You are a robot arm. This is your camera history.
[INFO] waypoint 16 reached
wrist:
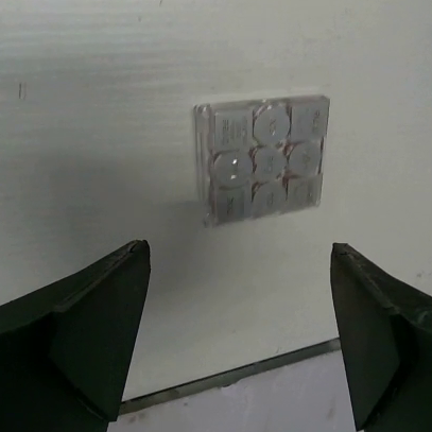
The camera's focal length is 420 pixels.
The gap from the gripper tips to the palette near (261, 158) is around 0.081m.
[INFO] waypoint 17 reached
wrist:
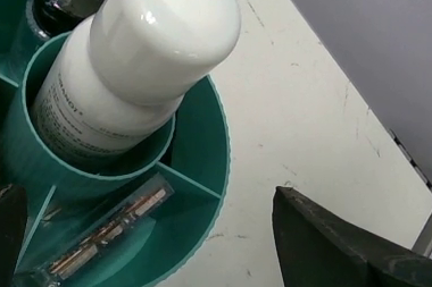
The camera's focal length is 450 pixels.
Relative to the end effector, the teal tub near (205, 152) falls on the right.
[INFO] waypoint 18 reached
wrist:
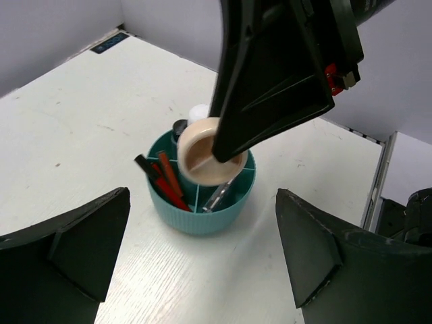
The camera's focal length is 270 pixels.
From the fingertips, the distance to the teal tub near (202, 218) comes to 0.182m.
